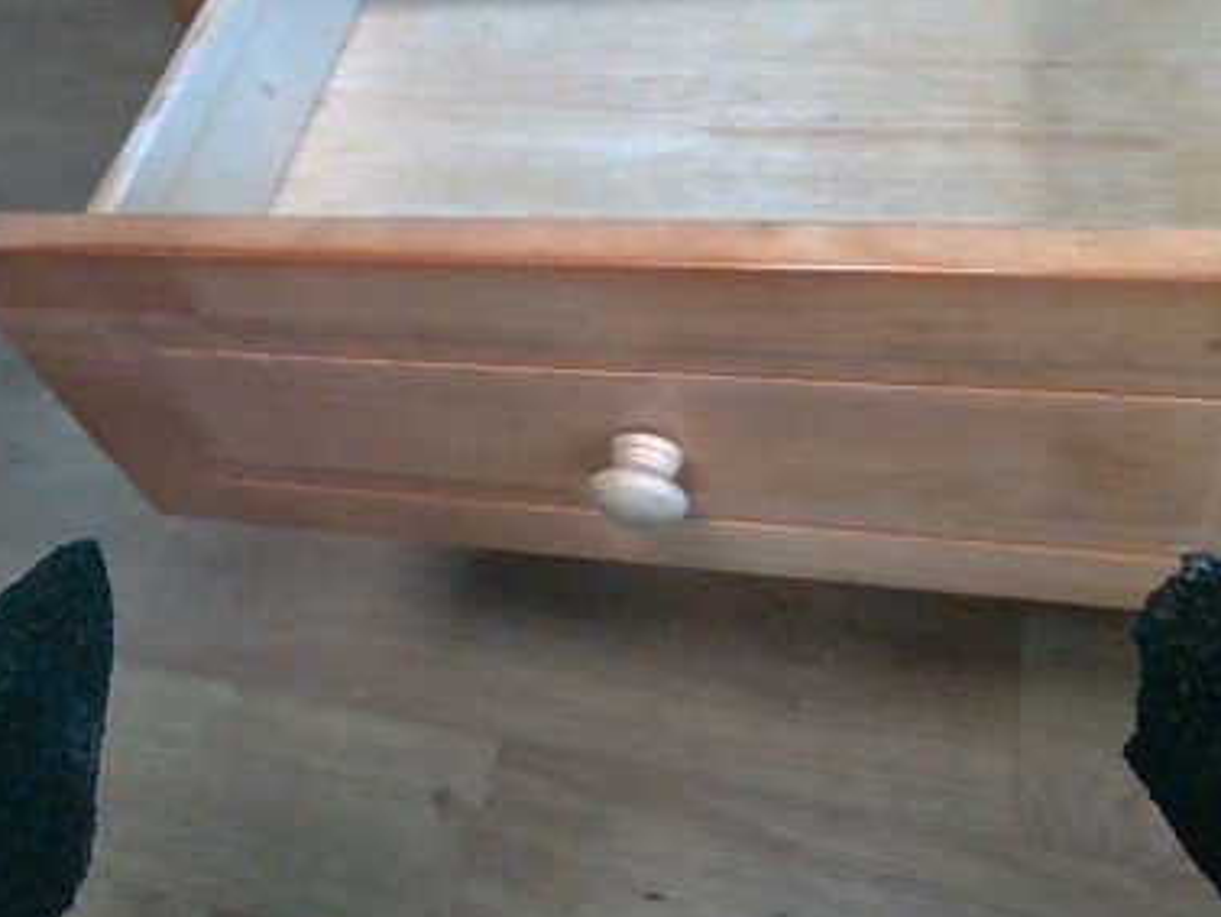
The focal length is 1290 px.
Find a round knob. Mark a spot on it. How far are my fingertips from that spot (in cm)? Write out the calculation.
Where the fingertips would meet: pixel (605, 588), depth ≈ 10.0 cm
Round knob: pixel (642, 494), depth ≈ 32.1 cm
Ahead = object depth - fingertip depth = 32.1 - 10.0 = 22.1 cm
Right of the fingertips ≈ 2.7 cm
Down from the fingertips ≈ 2.6 cm
Distance = √(ahead² + right² + down²) = √(22.1² + 2.7² + 2.6²) = 22.4 cm
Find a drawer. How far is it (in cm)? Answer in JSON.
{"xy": [908, 150], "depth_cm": 42.3}
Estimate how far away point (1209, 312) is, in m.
0.25
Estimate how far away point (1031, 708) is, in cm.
59.4
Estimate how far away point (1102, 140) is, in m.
0.41
